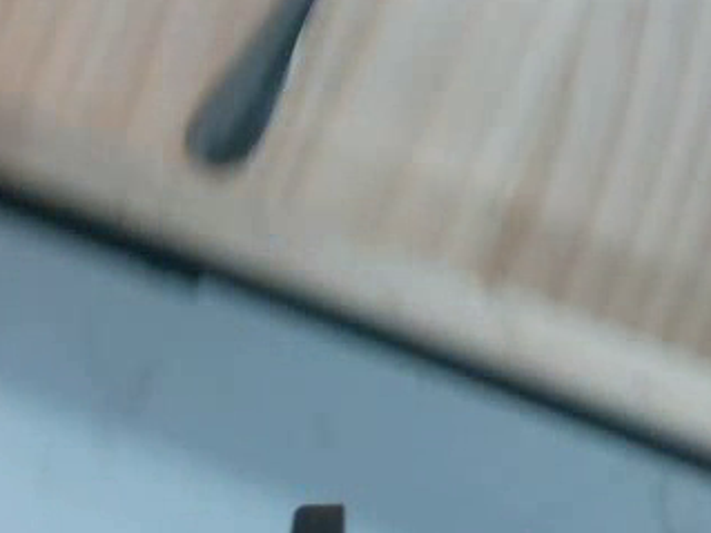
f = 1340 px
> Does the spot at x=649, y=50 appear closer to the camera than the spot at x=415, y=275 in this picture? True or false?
false
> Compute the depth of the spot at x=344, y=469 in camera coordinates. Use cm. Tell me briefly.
39.9cm, roughly.
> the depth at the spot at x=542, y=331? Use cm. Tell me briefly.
That's 29.3cm.
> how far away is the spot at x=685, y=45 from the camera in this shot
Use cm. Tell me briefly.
40.8cm.
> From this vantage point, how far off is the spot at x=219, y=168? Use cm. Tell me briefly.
I'd say 40.5cm.
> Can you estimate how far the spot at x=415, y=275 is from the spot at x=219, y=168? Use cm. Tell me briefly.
Just about 12.8cm.
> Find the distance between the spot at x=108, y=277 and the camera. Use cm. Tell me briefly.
I'd estimate 40.6cm.
